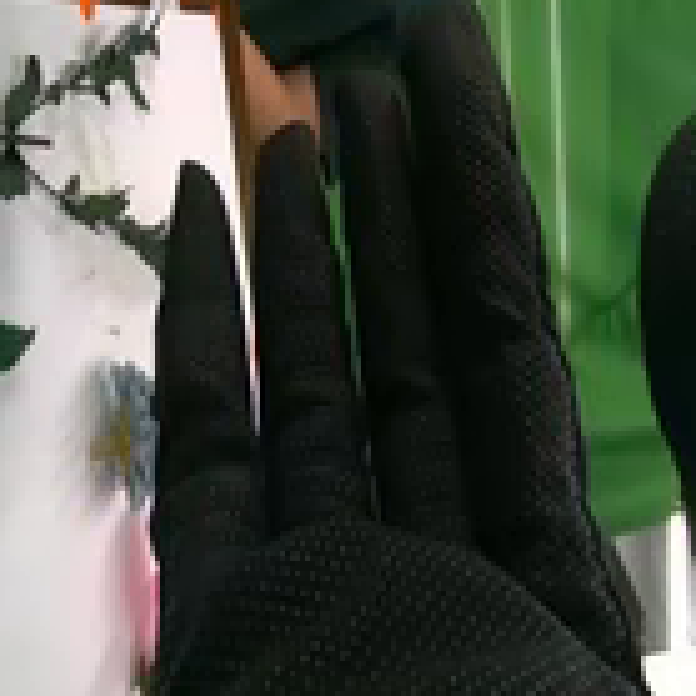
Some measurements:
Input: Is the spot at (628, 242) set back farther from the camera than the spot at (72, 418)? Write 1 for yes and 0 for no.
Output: 1
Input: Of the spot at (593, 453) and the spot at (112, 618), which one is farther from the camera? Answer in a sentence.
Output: Out of the spot at (112, 618) and the spot at (593, 453), the one further from the camera is the spot at (593, 453).
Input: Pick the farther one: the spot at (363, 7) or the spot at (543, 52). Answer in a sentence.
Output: Ranking the spot at (363, 7) and the spot at (543, 52) by depth, the farther comes out as the spot at (543, 52).
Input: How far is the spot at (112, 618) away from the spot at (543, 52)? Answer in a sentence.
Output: The distance from the spot at (112, 618) to the spot at (543, 52) is 53.4 inches.
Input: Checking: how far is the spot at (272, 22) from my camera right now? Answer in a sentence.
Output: Looking through the camera, the spot at (272, 22) is about 33.0 inches away.
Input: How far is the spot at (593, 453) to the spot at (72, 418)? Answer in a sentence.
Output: The Euclidean distance from the spot at (593, 453) to the spot at (72, 418) measures 57.9 inches.
